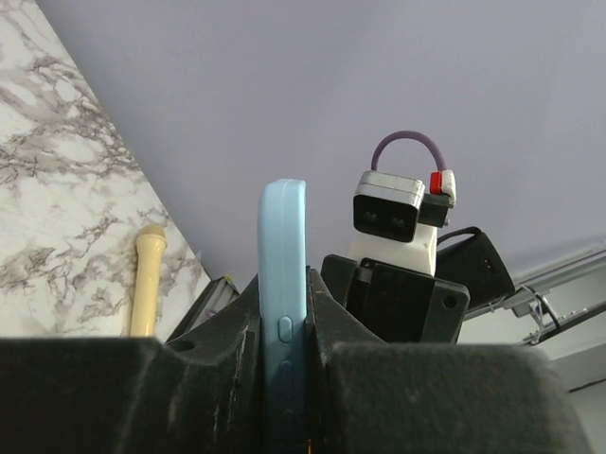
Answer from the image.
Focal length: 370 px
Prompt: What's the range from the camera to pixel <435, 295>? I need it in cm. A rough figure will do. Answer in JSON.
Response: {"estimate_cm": 22}

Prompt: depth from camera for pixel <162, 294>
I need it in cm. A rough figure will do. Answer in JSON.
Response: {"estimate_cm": 63}

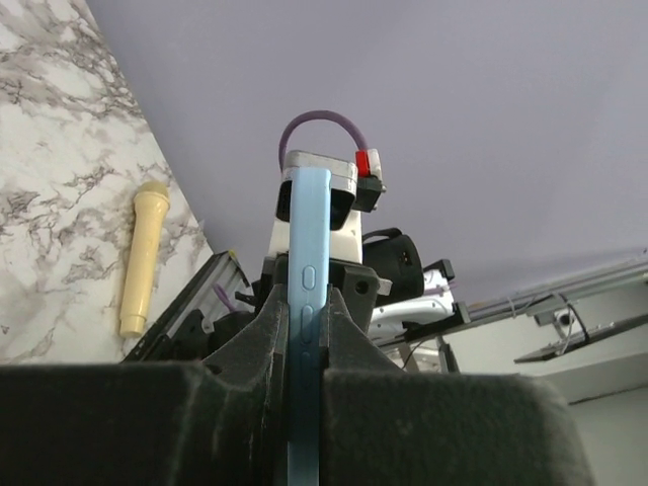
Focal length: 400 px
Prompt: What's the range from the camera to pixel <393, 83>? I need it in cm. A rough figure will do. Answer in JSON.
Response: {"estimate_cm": 67}

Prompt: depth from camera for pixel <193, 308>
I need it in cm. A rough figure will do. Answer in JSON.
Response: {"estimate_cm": 64}

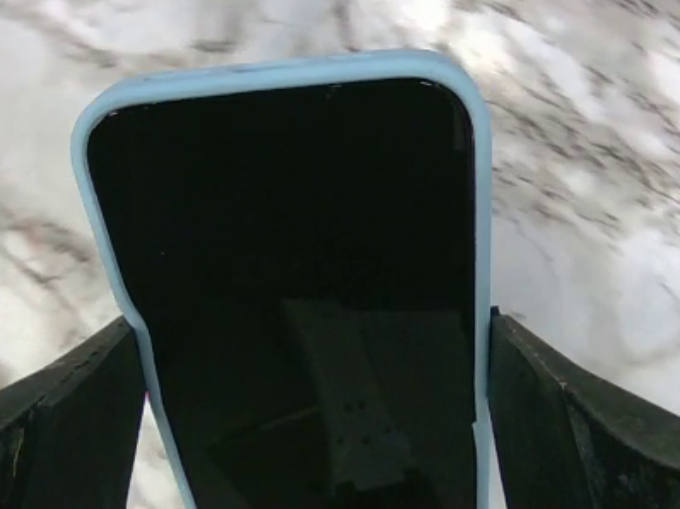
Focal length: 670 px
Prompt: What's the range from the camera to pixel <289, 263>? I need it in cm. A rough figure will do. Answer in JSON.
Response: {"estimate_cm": 13}

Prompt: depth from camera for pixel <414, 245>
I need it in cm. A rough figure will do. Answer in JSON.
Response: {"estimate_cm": 13}

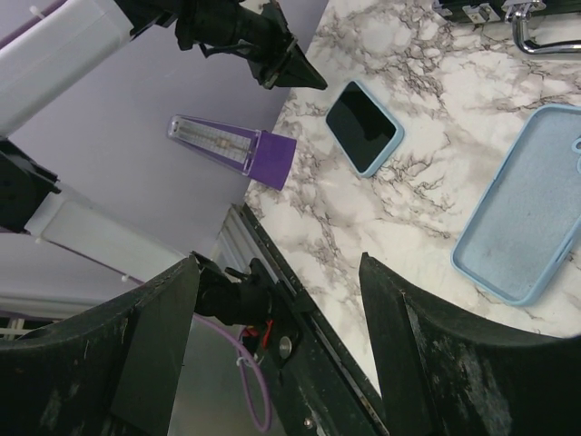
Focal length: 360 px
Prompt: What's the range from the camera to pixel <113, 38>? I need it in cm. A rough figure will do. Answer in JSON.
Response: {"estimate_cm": 36}

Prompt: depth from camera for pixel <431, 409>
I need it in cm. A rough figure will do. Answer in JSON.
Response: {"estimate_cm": 7}

